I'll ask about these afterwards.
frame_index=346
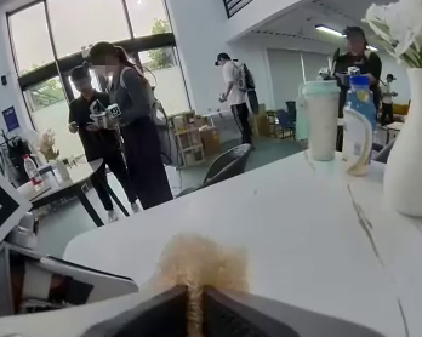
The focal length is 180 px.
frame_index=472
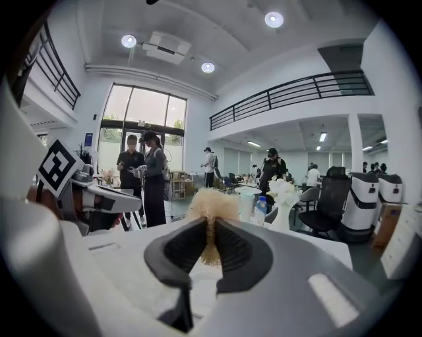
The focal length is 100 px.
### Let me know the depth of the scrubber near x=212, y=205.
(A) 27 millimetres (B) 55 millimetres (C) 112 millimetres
(C)

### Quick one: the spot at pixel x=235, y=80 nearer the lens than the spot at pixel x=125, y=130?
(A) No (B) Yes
(A)

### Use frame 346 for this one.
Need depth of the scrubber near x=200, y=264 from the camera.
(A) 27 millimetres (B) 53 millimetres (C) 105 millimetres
(C)

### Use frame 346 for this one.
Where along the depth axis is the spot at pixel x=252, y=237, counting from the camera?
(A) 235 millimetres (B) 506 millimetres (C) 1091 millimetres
(A)

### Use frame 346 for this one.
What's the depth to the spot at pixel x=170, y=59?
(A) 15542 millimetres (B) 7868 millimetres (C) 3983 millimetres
(C)

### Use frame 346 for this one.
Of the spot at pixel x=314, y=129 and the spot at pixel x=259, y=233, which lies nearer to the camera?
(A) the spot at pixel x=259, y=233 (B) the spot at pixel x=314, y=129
(A)

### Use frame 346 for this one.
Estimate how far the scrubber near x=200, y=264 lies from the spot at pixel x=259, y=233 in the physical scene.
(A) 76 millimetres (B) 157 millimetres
(B)

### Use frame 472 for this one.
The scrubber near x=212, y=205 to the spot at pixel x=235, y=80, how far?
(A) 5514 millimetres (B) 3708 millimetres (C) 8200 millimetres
(A)

